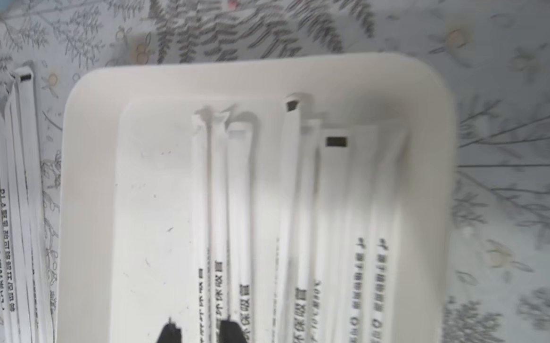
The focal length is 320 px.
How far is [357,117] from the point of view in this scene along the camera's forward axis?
171 mm

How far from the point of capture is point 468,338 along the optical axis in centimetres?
17.7

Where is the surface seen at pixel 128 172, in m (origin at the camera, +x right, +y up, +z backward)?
(-0.097, -0.001, -0.194)

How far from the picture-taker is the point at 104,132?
18.3 cm

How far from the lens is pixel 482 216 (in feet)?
0.570

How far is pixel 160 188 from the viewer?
19.0cm

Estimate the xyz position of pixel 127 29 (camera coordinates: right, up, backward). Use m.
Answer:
(-0.099, 0.090, -0.194)

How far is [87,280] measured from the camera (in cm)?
17.9

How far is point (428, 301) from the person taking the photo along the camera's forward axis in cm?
14.7

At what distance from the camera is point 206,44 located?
0.187m

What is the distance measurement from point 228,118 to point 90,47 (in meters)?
0.116

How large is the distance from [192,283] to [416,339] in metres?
0.113

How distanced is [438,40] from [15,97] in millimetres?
272

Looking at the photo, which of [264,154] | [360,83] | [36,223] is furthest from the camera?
[36,223]

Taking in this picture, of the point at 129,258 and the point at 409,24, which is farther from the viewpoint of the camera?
the point at 129,258

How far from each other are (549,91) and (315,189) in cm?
10.5

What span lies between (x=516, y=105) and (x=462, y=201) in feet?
0.148

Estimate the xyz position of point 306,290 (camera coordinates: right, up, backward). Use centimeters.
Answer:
(1.4, -5.7, -17.6)

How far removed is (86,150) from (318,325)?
0.158m

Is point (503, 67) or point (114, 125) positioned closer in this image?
point (503, 67)

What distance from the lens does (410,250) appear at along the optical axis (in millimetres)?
166

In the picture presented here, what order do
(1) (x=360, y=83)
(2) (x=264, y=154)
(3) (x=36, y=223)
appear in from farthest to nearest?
(3) (x=36, y=223), (2) (x=264, y=154), (1) (x=360, y=83)

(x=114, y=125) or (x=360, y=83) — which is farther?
(x=114, y=125)
